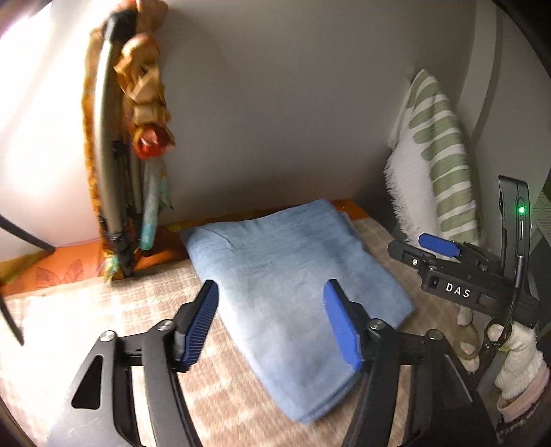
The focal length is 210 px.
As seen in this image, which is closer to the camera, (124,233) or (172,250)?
(124,233)

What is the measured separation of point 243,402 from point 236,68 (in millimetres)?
357

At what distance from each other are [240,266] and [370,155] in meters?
0.384

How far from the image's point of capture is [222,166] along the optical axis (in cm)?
27.6

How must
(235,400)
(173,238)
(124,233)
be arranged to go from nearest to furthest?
(235,400), (124,233), (173,238)

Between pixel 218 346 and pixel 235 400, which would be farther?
pixel 218 346

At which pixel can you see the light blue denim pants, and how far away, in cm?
(289, 275), 24.8 cm

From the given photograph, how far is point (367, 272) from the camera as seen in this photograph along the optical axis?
268 mm

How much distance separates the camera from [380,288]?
25.1 cm

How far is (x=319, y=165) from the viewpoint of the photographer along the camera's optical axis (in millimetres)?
371

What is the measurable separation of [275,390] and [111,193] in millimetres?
238

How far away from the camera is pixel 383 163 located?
473 millimetres

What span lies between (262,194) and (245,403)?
0.985ft

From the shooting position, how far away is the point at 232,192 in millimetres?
314

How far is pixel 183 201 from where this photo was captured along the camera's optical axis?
0.278 m

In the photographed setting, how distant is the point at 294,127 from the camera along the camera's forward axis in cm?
29.1

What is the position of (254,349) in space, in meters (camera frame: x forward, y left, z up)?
(0.175, 0.016, -0.115)

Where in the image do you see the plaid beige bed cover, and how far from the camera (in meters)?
(103, 309), 0.175 meters

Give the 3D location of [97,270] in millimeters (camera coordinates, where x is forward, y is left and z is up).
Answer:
(206, 231, -57)
